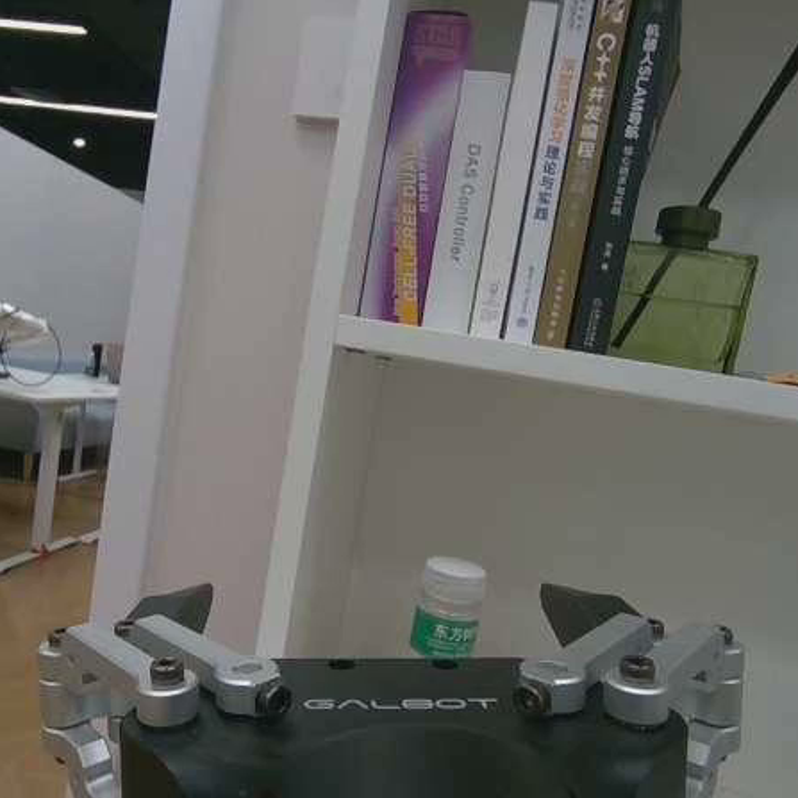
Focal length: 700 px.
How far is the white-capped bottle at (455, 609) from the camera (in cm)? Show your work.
Actual size ~ 3.7 cm
Edges: (419, 603), (478, 613)
Size in the image = sqrt((478 - 419)**2 + (613 - 603)**2) = 60 px
Depth = focal length * actual size / size in the image = 700 * 3.7 / 60 = 43.2 cm
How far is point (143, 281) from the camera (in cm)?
68.1
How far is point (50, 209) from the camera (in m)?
4.676
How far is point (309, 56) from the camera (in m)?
0.642
